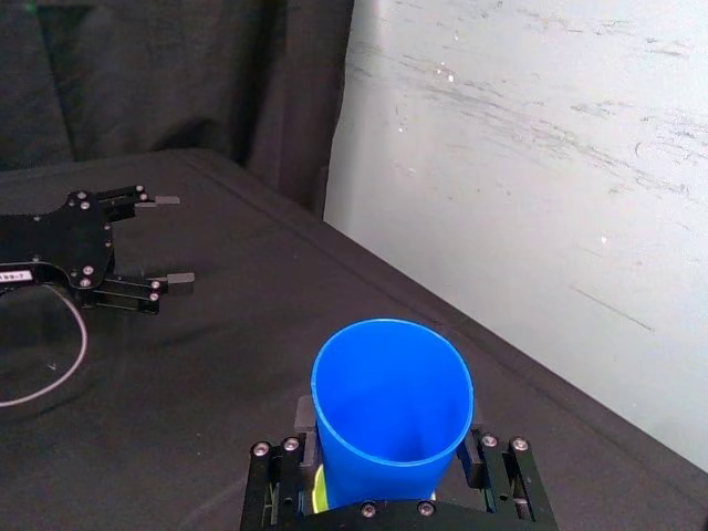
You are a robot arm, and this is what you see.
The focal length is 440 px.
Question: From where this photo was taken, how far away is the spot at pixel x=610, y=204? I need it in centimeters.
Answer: ~58.7 centimetres.

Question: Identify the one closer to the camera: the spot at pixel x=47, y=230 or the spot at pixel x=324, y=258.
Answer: The spot at pixel x=47, y=230.

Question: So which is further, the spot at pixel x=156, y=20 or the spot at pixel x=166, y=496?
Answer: The spot at pixel x=156, y=20.

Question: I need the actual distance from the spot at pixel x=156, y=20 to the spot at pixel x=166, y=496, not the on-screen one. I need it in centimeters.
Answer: ~65.7 centimetres.

